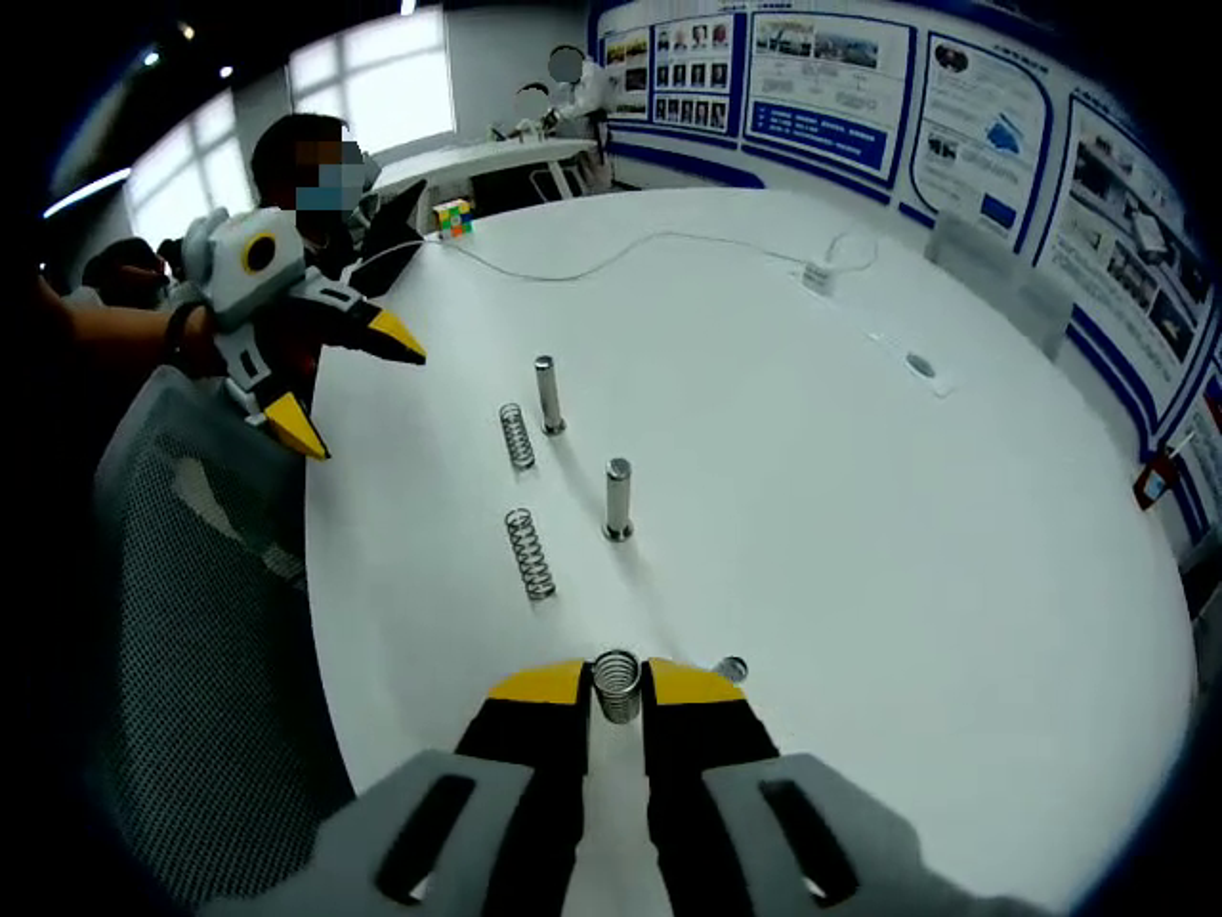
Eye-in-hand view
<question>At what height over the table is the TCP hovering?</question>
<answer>I'd estimate 0.067 m.</answer>
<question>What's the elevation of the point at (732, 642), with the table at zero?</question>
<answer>Its height is 0.000 m.</answer>
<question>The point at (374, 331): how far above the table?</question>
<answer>It's 0.088 m up.</answer>
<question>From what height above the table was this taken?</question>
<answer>It's 0.204 m up.</answer>
